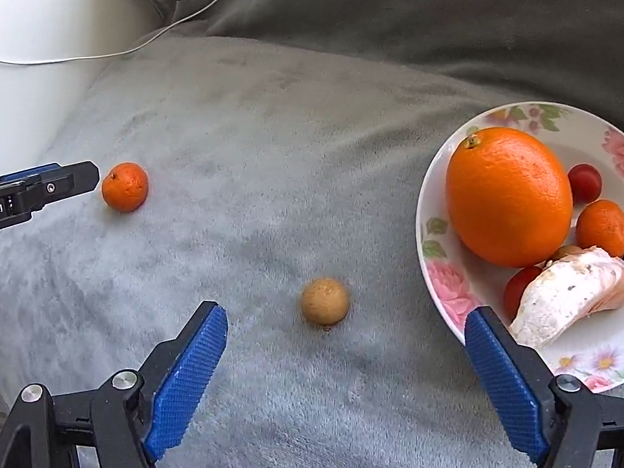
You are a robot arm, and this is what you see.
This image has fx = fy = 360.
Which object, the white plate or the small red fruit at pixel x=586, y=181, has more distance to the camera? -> the small red fruit
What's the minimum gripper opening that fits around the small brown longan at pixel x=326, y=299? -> approx. 25 mm
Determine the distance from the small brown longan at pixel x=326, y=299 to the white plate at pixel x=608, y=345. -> approx. 156 mm
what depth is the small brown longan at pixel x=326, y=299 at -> approx. 175 mm
